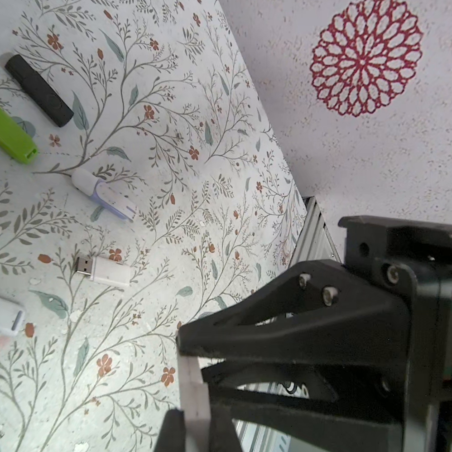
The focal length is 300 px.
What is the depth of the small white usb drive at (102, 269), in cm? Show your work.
True size ~ 4.7 cm
Edge pixels: (76, 263), (130, 277)
Size in the image = sqrt((130 - 76)**2 + (277 - 263)**2) = 56 px
Distance = focal length * true size / size in the image = 300 * 4.7 / 56 = 25.2 cm
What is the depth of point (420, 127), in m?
0.560
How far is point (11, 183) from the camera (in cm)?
21.5
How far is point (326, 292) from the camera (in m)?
0.125
